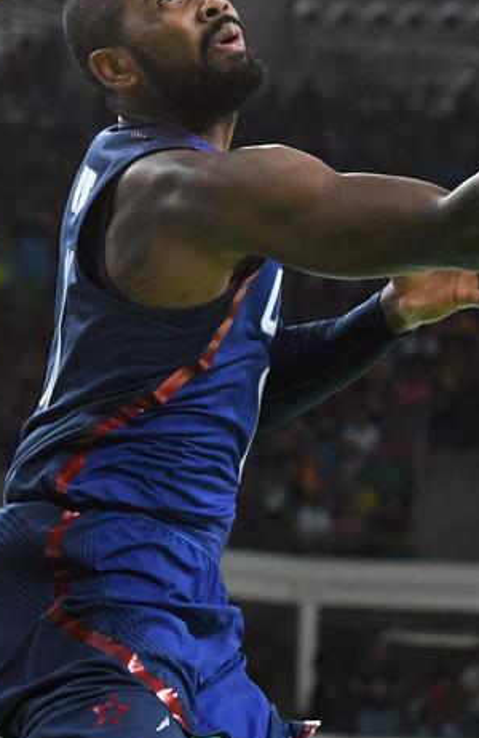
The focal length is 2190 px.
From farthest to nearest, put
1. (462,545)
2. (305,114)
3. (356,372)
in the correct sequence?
1. (305,114)
2. (462,545)
3. (356,372)

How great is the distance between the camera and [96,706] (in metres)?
4.18

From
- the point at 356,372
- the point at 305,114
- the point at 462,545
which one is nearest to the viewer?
the point at 356,372

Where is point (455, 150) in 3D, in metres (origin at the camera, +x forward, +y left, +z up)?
(28.85, -2.86, 2.88)

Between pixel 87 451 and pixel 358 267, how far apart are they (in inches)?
32.4

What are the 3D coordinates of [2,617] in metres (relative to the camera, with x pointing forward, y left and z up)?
(4.46, 0.48, -0.50)

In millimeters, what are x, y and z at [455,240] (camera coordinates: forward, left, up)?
(3914, -387, 230)

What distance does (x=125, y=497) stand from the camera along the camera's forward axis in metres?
4.43

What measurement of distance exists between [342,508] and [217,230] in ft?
62.8

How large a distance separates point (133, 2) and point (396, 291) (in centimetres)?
91

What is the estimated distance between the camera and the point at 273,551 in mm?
22936

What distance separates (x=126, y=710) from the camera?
417 cm

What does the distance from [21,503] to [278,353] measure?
31.7 inches

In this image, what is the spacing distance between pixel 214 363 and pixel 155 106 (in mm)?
589

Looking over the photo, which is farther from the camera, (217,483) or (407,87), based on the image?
(407,87)

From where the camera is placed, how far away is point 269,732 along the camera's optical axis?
178 inches

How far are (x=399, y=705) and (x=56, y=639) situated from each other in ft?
61.1

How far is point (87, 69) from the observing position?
4843 millimetres

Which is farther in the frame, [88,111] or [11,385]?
[88,111]

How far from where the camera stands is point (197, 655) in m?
4.40

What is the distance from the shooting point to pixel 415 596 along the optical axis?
2291 cm

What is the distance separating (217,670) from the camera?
447cm

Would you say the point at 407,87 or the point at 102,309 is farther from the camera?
the point at 407,87
